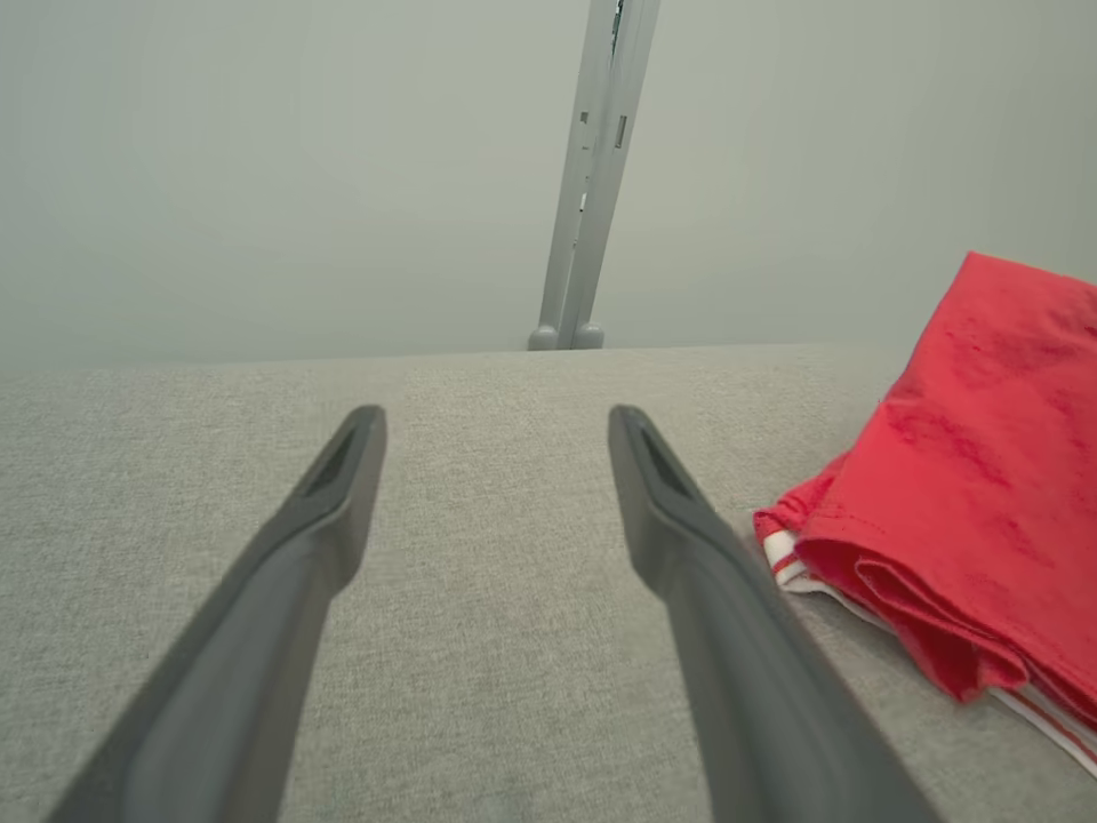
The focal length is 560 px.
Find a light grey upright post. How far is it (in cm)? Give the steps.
Position in the image: (582, 169)
Edges: (563, 169), (622, 180)
Apparent size = √((622 − 563)² + (180 − 169)²) = 60 px
Actual size ≈ 7.5 cm
Distance = focal length × actual size ÷ apparent size = 560 × 7.5 ÷ 60 = 70.0 cm
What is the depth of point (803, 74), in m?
0.648
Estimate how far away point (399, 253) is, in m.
0.649
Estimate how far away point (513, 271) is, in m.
0.698
